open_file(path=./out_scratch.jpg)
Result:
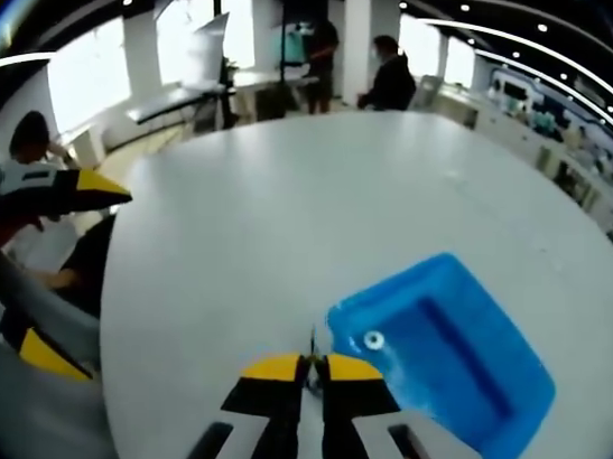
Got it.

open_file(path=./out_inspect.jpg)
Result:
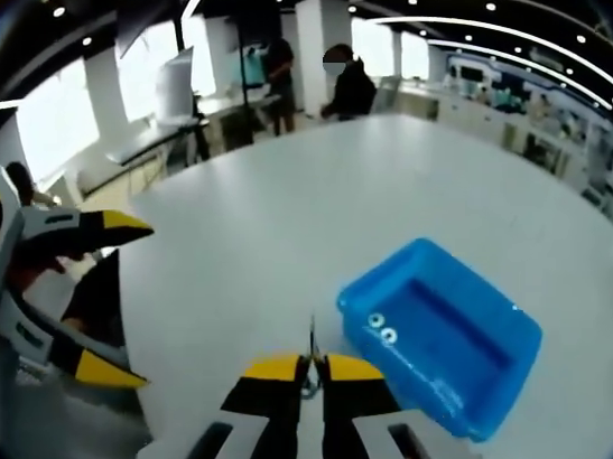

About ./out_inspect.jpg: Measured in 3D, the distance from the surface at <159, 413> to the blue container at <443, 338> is 288 mm.
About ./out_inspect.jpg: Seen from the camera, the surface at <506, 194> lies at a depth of 396 mm.
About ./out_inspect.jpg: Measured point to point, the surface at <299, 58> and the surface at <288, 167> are 3837 mm apart.
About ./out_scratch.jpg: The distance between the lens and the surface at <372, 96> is 1488 mm.
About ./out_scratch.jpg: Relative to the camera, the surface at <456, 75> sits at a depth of 3770 mm.
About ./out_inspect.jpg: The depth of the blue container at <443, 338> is 188 mm.
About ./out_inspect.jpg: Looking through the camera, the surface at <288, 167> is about 523 mm away.
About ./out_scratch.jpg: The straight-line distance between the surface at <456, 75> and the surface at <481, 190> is 5749 mm.
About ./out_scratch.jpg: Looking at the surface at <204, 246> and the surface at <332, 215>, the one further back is the surface at <332, 215>.
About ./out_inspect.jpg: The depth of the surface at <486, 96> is 3198 mm.
